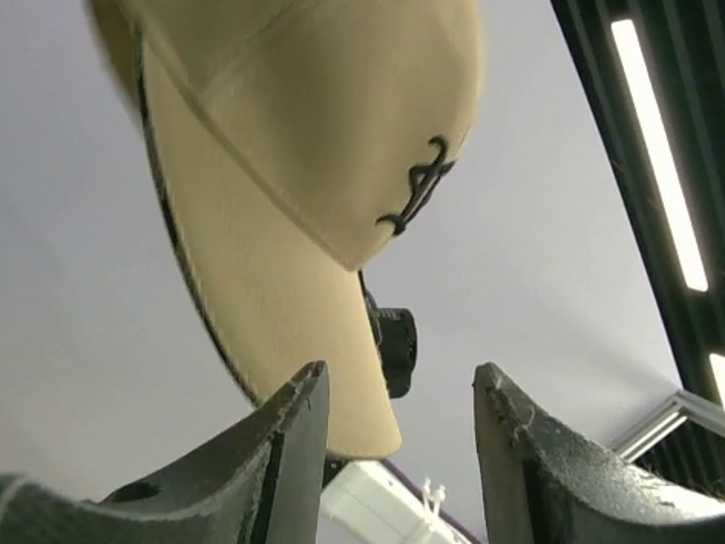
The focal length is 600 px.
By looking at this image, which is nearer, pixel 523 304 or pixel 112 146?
pixel 112 146

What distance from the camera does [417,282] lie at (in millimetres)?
790

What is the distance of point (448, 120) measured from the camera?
0.23m

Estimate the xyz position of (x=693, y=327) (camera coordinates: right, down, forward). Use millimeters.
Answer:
(1639, 271, 2848)

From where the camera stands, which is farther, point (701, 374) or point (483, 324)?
point (701, 374)

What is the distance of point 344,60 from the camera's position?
19.8 centimetres

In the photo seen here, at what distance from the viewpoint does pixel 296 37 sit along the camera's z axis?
0.19 m

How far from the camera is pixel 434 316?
80.7 centimetres

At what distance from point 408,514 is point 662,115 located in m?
2.41

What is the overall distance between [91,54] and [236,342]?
57.0cm

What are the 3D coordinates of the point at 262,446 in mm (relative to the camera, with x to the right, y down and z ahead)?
(-15, 27, 91)

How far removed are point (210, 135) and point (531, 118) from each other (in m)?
0.69

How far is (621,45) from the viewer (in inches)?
92.82

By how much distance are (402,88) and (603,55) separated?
267.7cm

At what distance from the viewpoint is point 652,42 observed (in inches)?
90.47

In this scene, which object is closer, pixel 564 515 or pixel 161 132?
pixel 564 515

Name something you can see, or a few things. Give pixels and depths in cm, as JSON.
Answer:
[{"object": "tan hat", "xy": [301, 158], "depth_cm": 20.0}]

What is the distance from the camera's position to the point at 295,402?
114mm
